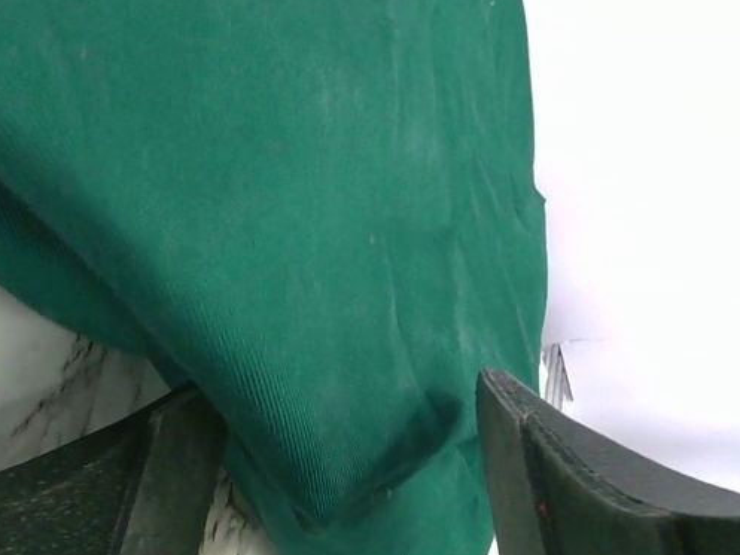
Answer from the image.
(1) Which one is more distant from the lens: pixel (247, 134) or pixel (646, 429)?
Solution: pixel (646, 429)
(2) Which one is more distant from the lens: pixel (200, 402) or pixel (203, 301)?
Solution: pixel (200, 402)
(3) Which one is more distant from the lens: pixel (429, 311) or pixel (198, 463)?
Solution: pixel (429, 311)
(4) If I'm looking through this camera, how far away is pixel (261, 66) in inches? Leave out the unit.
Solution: 4.3
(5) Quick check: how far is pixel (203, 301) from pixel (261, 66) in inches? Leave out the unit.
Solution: 1.9
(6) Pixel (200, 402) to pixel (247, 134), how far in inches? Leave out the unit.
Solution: 2.2
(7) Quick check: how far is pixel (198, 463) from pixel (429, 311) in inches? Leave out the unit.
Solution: 2.8
